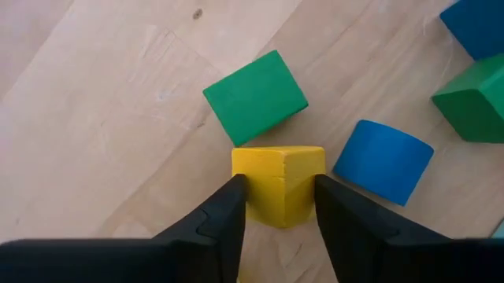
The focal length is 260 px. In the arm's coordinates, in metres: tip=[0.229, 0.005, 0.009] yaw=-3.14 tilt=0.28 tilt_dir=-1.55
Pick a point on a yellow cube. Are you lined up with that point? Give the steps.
Yellow cube: at (280, 168)
Going straight down, the gripper lands at: (277, 188)
Error right in the picture ≈ 0.000 m
Error up in the picture ≈ 0.012 m
Picture right, in the arm's axes = (cos(yaw), sin(yaw)) = (cos(-3.14), sin(-3.14)) = (-1.000, -0.002)
Picture up, in the arm's axes = (-sin(yaw), cos(yaw)) = (0.002, -1.000)
Move = error right × picture right + error up × picture up = 0.000 × (-1.000, -0.002) + 0.012 × (0.002, -1.000) = (0.000, -0.012) m
Goal = tip + move = (0.229, 0.005) + (0.000, -0.012) = (0.229, -0.007) m
Length of the move = √(0.000² + (-0.012)²) = 0.012 m
Lined up (within 0.02 m)? 0.012 < 0.02, so yes
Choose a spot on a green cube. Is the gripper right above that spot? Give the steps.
Green cube: at (256, 97)
Going straight down, the gripper lands at: (277, 188)
Error right in the picture ≈ -0.009 m
Error up in the picture ≈ 0.039 m
Picture right, in the arm's axes = (cos(yaw), sin(yaw)) = (cos(-3.14), sin(-3.14)) = (-1.000, -0.002)
Picture up, in the arm's axes = (-sin(yaw), cos(yaw)) = (0.002, -1.000)
Move = error right × picture right + error up × picture up = -0.009 × (-1.000, -0.002) + 0.039 × (0.002, -1.000) = (0.009, -0.039) m
Goal = tip + move = (0.229, 0.005) + (0.009, -0.039) = (0.238, -0.034) m
Length of the move = √(0.009² + (-0.039)²) = 0.040 m
Lined up (within 0.02 m)? 0.040 ≥ 0.02, so no
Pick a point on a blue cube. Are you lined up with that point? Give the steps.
Blue cube: at (473, 18)
Going straight down, the gripper lands at: (277, 188)
Error right in the picture ≈ 0.086 m
Error up in the picture ≈ 0.074 m
Picture right, in the arm's axes = (cos(yaw), sin(yaw)) = (cos(-3.14), sin(-3.14)) = (-1.000, -0.002)
Picture up, in the arm's axes = (-sin(yaw), cos(yaw)) = (0.002, -1.000)
Move = error right × picture right + error up × picture up = 0.086 × (-1.000, -0.002) + 0.074 × (0.002, -1.000) = (-0.086, -0.074) m
Goal = tip + move = (0.229, 0.005) + (-0.086, -0.074) = (0.143, -0.069) m
Length of the move = √((-0.086)² + (-0.074)²) = 0.113 m
Lined up (within 0.02 m)? 0.113 ≥ 0.02, so no
